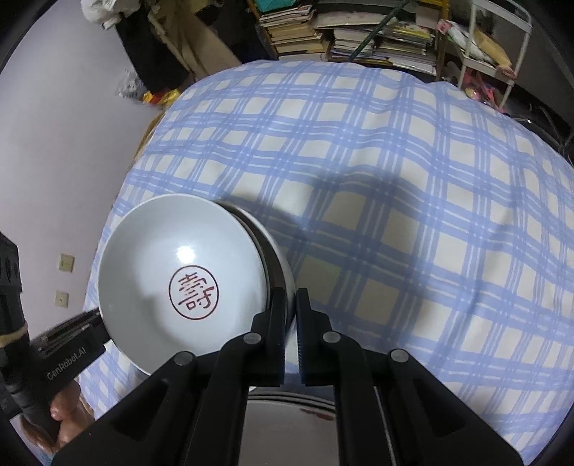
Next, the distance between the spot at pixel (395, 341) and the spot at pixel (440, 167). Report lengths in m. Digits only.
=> 0.154
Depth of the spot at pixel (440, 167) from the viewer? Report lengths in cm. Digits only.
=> 15.8
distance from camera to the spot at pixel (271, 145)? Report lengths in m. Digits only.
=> 0.217
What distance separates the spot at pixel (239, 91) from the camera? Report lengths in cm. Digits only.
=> 26.2
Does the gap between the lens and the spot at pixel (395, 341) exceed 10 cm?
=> Yes.
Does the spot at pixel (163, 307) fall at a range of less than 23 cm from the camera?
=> Yes.
